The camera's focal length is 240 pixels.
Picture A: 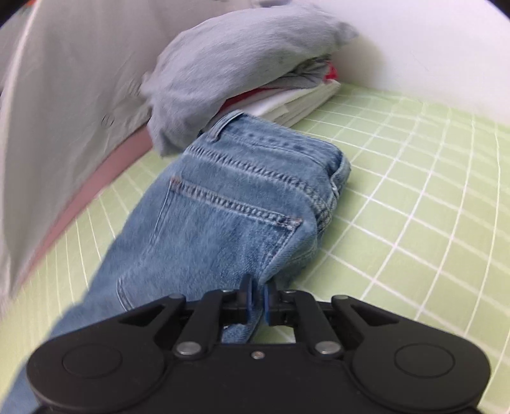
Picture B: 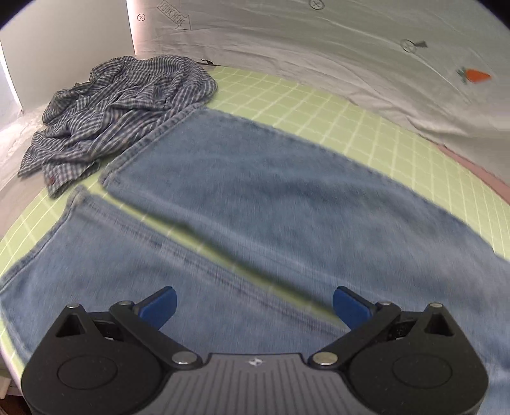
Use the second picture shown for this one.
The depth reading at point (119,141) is 27.6 centimeters.
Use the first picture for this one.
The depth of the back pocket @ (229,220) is 18.4 centimeters.
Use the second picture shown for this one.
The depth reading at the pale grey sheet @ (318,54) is 38.4 centimeters.
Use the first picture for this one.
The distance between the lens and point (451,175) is 20.4 centimeters.
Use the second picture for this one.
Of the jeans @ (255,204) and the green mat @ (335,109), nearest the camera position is the jeans.
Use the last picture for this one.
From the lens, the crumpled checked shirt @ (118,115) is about 27.9 centimeters away.
